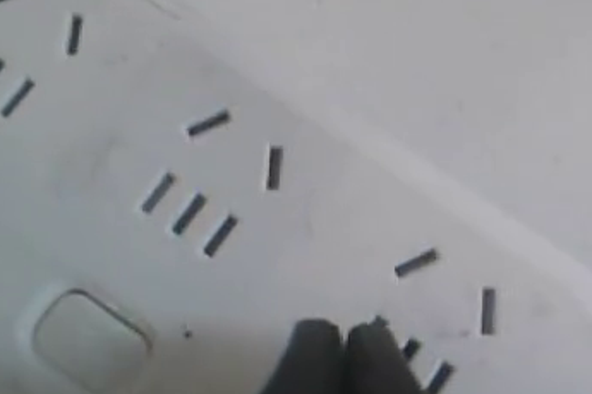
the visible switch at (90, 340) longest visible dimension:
2.0 cm
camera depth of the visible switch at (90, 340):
15.2 cm
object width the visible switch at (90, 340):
1.4 cm
